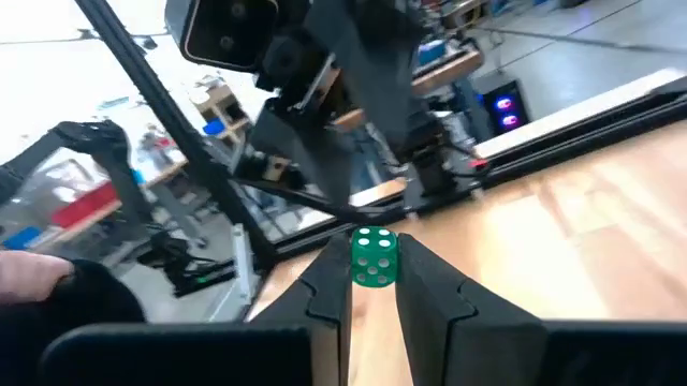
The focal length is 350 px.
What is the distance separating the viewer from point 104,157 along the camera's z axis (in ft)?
2.49

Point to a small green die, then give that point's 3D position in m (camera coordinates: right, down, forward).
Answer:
(374,258), at (0.009, 0.019, 0.099)

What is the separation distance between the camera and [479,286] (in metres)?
0.07

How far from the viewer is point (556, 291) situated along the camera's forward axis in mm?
324

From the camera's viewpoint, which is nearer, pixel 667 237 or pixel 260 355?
pixel 260 355

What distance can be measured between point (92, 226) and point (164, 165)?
3.489ft

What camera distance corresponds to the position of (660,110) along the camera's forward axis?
17.94 inches

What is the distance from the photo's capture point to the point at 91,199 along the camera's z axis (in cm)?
303.5

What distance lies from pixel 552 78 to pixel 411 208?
3.30 m

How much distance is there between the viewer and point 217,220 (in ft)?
13.08

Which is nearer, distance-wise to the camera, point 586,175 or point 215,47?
point 215,47

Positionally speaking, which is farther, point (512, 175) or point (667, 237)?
point (512, 175)

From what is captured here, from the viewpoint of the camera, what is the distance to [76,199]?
2.99m

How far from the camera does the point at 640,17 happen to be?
3.29 meters

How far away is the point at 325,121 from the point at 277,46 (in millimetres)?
47

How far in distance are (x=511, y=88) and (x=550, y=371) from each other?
2444mm

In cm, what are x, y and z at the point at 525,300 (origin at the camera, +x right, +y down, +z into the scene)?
(17.5, 10.5, 33.2)

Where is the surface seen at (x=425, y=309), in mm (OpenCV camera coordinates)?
(18, 25, 74)
